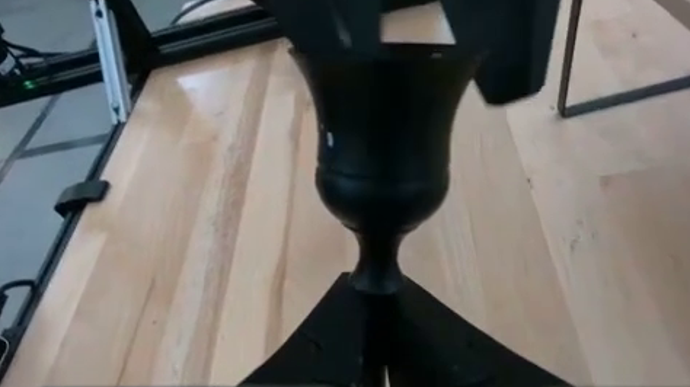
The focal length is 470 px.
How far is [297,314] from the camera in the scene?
33.6 centimetres

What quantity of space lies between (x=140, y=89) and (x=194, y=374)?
445 millimetres

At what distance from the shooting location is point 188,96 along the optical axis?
22.99 inches

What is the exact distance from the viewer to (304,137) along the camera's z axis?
1.548ft

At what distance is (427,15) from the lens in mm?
567

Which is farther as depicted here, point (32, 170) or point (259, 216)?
point (32, 170)

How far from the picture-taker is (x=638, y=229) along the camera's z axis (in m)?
0.318

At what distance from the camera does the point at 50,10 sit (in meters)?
2.917

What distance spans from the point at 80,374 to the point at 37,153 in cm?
235.0

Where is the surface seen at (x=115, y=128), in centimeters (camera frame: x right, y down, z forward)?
(-28.7, -8.1, 57.7)

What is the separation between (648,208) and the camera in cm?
32.6

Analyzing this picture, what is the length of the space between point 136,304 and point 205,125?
22.8 cm

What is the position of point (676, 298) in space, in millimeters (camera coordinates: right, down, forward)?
(195, 62, 283)

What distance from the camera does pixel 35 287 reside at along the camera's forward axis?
0.420 m

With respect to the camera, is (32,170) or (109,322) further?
(32,170)

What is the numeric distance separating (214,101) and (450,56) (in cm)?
52.3

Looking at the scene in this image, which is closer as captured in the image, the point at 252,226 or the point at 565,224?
the point at 565,224
